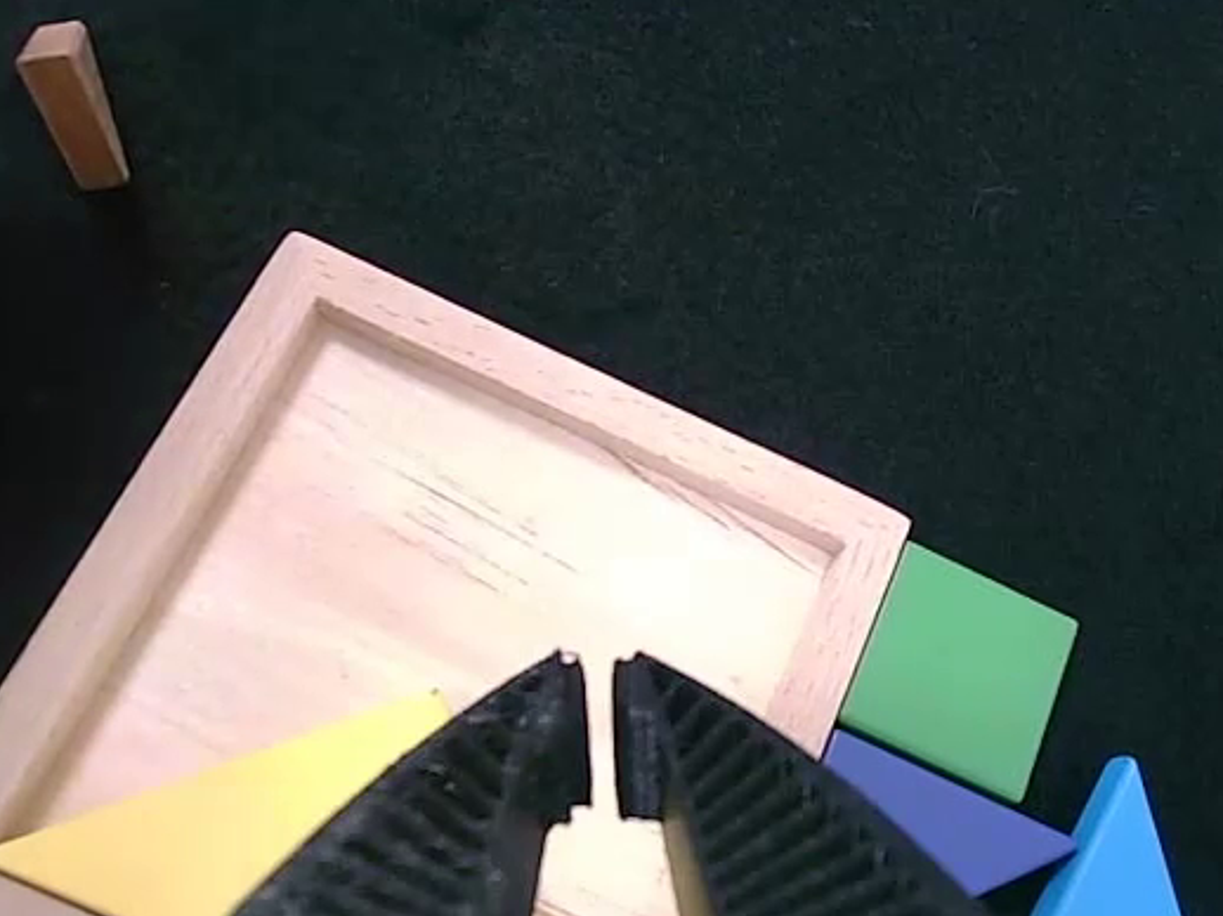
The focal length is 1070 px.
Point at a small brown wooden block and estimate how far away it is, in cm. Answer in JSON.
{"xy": [72, 100], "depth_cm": 17.1}
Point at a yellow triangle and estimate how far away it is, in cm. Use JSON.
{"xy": [289, 806], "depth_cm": 16.5}
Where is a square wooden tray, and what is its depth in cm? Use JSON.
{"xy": [596, 414], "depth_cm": 19.0}
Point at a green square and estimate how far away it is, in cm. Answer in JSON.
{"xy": [964, 664], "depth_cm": 18.7}
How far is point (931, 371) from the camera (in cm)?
20.9
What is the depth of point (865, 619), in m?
0.19
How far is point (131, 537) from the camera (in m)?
0.17
